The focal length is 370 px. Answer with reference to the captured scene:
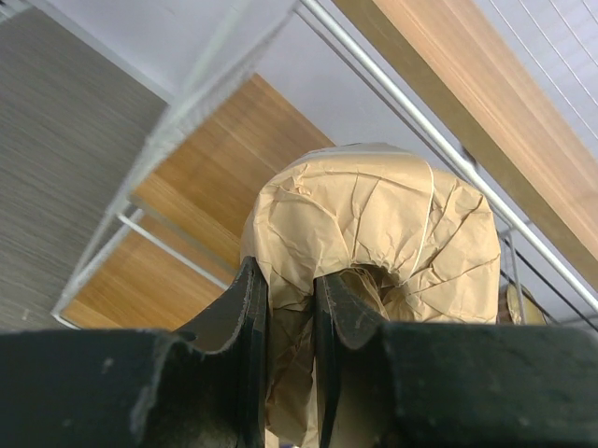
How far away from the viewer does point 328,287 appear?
111 millimetres

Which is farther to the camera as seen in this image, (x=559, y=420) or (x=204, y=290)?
(x=204, y=290)

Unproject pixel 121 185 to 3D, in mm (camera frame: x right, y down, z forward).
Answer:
(-233, -53, 478)

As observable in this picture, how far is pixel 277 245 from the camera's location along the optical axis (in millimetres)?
119

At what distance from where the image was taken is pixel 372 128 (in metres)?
0.574

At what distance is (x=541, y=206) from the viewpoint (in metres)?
0.133

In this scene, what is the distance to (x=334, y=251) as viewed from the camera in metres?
0.116

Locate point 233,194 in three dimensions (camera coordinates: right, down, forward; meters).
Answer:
(-0.048, -0.023, 0.263)

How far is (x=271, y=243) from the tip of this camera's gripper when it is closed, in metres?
0.033

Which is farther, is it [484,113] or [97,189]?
[97,189]

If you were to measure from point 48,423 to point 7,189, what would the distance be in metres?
0.477

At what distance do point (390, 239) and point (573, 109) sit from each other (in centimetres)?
51.2

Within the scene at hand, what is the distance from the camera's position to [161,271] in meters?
0.452

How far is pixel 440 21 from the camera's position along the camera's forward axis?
15.4cm

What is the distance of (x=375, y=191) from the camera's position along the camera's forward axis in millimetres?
119

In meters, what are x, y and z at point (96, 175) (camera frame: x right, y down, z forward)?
(-0.258, -0.064, 0.462)

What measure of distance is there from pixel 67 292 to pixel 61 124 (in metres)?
0.220

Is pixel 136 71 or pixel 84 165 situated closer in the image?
pixel 84 165

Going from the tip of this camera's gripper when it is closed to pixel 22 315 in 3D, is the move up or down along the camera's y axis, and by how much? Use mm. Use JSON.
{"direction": "down", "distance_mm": 71}

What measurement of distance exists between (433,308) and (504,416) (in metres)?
0.103

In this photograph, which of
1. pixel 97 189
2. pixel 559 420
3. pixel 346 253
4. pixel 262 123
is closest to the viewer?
pixel 559 420

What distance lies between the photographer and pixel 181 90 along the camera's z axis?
1.931 feet

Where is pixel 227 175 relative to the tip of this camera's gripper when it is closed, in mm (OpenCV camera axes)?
(-50, -56, 119)

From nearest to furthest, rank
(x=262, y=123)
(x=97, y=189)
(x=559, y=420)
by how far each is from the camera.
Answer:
1. (x=559, y=420)
2. (x=262, y=123)
3. (x=97, y=189)

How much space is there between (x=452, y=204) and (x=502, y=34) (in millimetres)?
423

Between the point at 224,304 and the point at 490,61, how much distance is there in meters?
0.184

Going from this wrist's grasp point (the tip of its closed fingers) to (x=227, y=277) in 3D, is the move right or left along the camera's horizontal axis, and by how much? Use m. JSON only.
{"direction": "left", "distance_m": 0.045}
